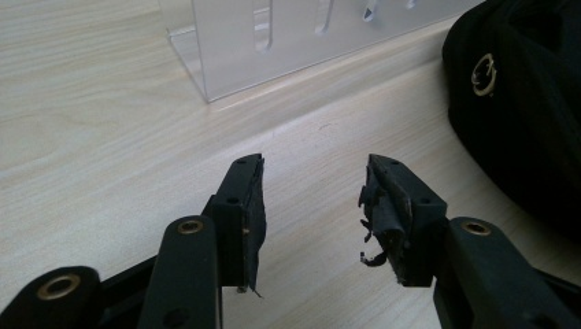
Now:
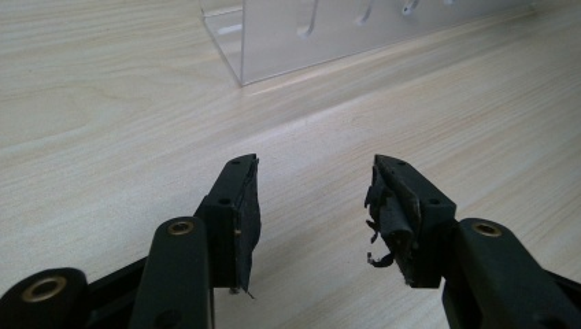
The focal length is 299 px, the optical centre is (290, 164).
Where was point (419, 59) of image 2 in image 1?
[386, 63]
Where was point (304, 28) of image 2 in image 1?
[263, 42]
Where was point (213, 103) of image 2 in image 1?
[180, 122]
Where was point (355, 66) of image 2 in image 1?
[322, 75]
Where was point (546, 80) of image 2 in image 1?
hidden
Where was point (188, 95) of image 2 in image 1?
[155, 115]
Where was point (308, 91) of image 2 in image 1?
[275, 103]
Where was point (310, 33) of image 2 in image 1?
[270, 48]
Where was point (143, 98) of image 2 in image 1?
[110, 121]
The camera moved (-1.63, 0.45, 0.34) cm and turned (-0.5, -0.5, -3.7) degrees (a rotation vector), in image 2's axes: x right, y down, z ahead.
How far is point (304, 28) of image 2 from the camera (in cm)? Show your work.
Match in image 1: (263, 42)
Lens distortion: small
With the camera's turn undone = (263, 42) rotated by (0.5, 0.5, 3.7) degrees = (274, 38)
Disparity in x = 274 − 304 = -30 px
Pixels from centre = 274 − 290 = -16 px
Depth = (focal length × move right − pixels from centre × move ahead) / disparity = (299 × (-1.63) − (-16) × 0.34) / (-30) = (-487.37 − (-5.44)) / (-30) = -481.93 / (-30) = 16.1 cm
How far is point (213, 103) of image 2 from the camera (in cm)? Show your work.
Match in image 1: (180, 122)
Lens distortion: small
With the camera's turn undone = (180, 122) rotated by (0.5, 0.5, 3.7) degrees = (186, 113)
Disparity in x = 186 − 213 = -27 px
Pixels from centre = 186 − 290 = -104 px
Depth = (focal length × move right − pixels from centre × move ahead) / disparity = (299 × (-1.63) − (-104) × 0.34) / (-27) = (-487.37 − (-35.36)) / (-27) = -452.01 / (-27) = 16.7 cm
